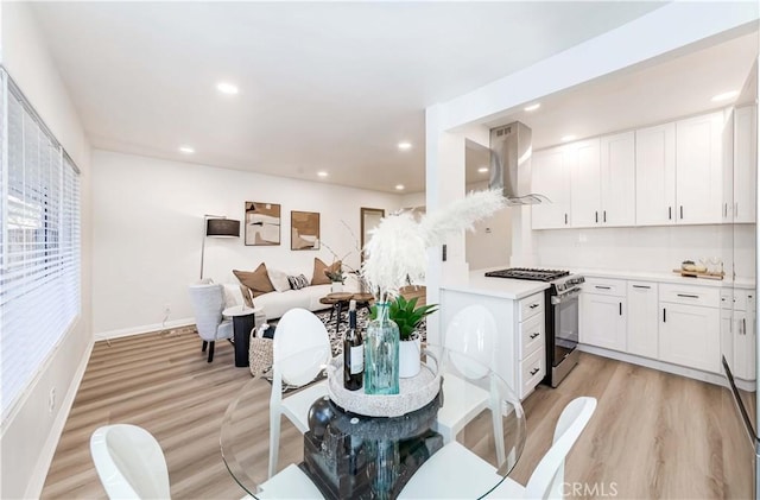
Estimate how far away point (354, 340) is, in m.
1.307
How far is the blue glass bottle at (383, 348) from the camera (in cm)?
123.0
